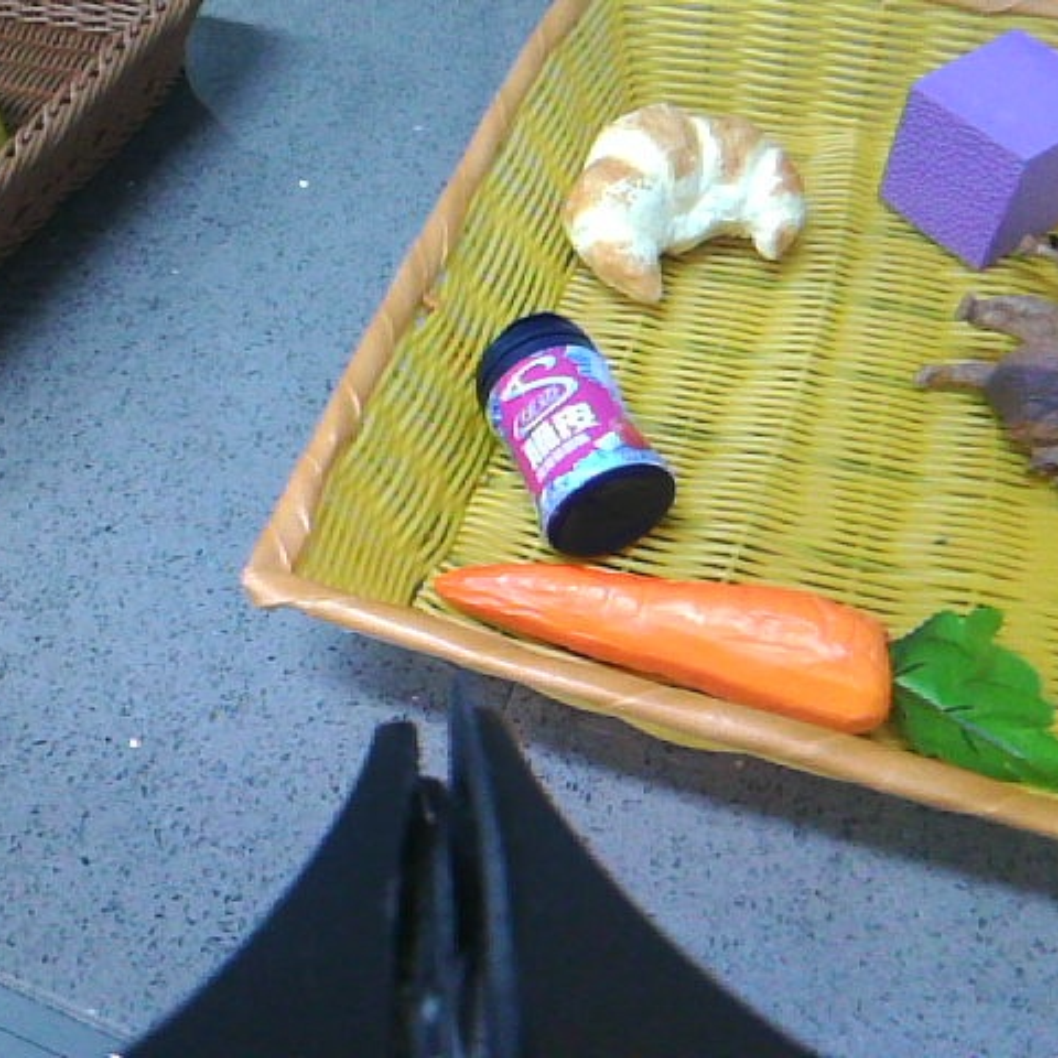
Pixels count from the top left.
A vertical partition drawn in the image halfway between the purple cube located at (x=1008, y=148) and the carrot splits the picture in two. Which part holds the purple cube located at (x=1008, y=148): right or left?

right

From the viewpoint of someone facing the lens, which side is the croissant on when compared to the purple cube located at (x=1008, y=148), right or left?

right

